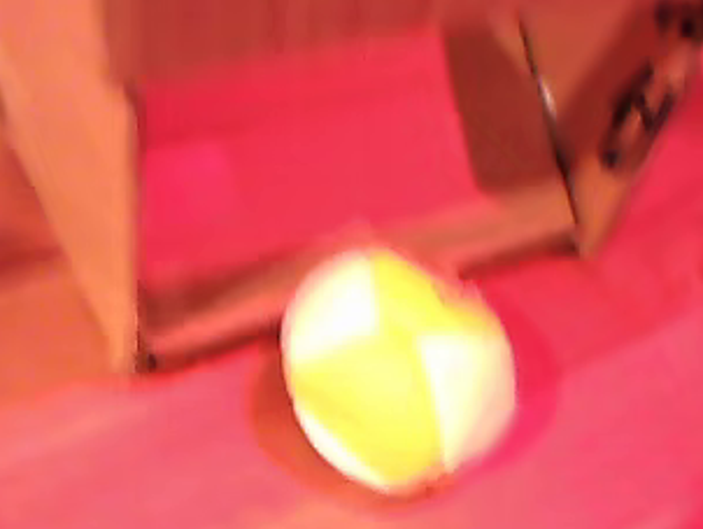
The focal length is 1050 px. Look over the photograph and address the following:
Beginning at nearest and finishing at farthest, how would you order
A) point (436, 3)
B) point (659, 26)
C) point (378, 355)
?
1. point (436, 3)
2. point (378, 355)
3. point (659, 26)

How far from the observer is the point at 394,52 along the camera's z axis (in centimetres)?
30.2

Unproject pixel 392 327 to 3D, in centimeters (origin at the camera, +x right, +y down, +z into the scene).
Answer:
(0.9, 1.4, 23.7)

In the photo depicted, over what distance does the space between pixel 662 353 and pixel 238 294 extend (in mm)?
127

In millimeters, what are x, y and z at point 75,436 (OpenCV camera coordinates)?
(-68, 43, 262)

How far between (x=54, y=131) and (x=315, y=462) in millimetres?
103

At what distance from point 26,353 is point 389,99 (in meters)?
0.119

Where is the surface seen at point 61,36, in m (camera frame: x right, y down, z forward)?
(-0.057, -0.045, 0.220)

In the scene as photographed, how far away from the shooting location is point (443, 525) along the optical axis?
0.262 metres

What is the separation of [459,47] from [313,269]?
80 mm

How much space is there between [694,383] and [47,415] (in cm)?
18.1

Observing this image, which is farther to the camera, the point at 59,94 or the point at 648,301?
the point at 648,301

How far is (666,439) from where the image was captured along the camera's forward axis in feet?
0.948

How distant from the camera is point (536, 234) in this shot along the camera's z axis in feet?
1.027

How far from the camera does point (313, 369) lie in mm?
243

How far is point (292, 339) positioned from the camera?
9.92 inches

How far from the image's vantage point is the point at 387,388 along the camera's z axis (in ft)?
0.761

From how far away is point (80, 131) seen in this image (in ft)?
0.783

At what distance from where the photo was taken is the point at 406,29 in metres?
0.210

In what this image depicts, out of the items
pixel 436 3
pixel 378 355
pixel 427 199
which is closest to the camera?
pixel 436 3

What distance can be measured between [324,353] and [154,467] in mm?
55

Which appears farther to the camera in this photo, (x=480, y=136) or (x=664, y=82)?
(x=480, y=136)

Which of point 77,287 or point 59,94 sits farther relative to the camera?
point 77,287
